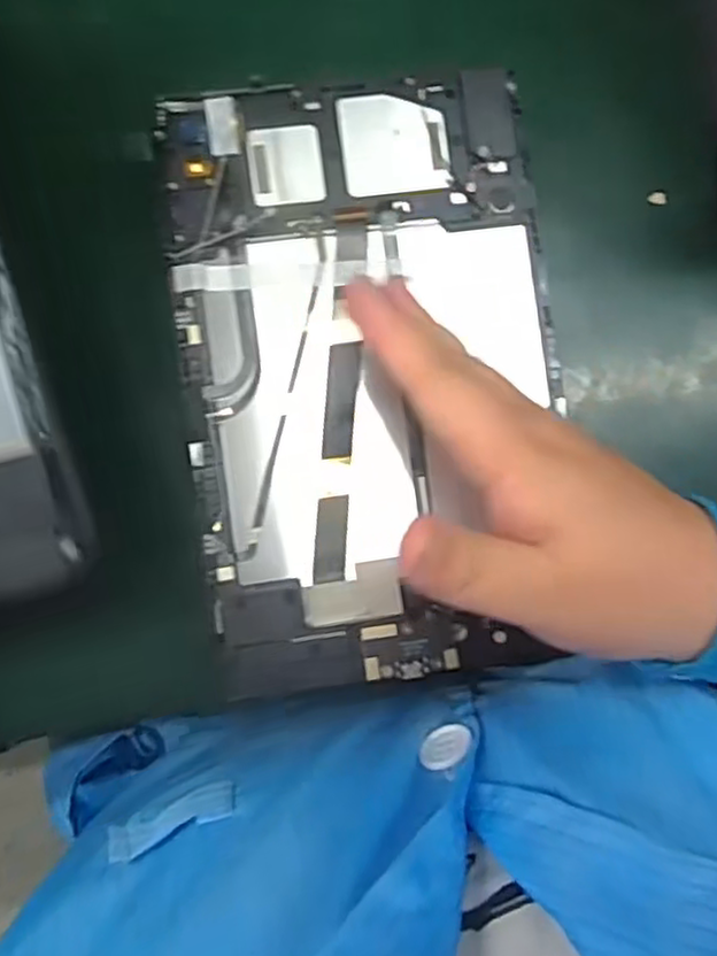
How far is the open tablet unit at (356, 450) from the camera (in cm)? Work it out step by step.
Edges: (336, 87), (408, 682)
True span ≈ 23.7 cm
Span in the image = √((408 − 336)² + (682 − 87)²) = 599 px
Focal length ≈ 790 px
Depth = focal length × true span ÷ span in the image = 790 × 23.7 ÷ 599 = 31.3 cm
